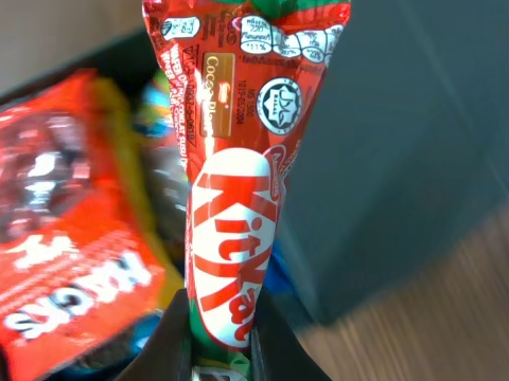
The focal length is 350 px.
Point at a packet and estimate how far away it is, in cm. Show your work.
Location: (68, 269)
Edge pixels: (9, 109), (94, 347)
Span in the image = sqrt((94 - 9)^2 + (347 - 109)^2) = 253 px
True span ≈ 14.3 cm
Distance = focal length * true span / span in the image = 350 * 14.3 / 253 = 19.8 cm
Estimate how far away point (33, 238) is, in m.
0.18
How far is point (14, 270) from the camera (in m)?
0.18
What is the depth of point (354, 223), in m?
0.26
